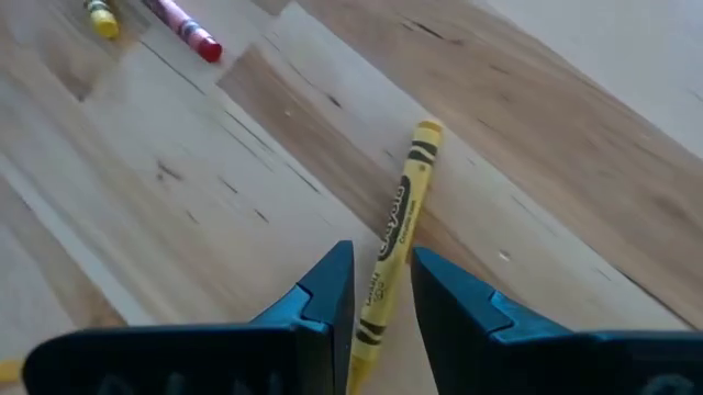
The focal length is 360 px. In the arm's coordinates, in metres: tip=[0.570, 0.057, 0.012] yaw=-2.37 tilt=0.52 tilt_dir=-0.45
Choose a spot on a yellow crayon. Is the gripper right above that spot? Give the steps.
Yellow crayon: pixel (392, 237)
Where the gripper would land: (394, 258)
Offset right in the picture ≈ -0.001 m
Offset up in the picture ≈ 0.006 m
Picture right, in the arm's axes = (cos(yaw), sin(yaw)) = (cos(-2.37), sin(-2.37)) = (-0.717, -0.697)
Picture up, in the arm's axes = (-sin(yaw), cos(yaw)) = (0.697, -0.717)
Move = offset right × picture right + offset up × picture up = -0.001 × (-0.717, -0.697) + 0.006 × (0.697, -0.717) = (0.005, -0.004) m
Target = tip + move = (0.570, 0.057) + (0.005, -0.004) = (0.575, 0.053) m
Length of the move = √(0.005² + (-0.004)²) = 0.006 m
Lined up (within 0.02 m)? 0.006 < 0.02, so yes
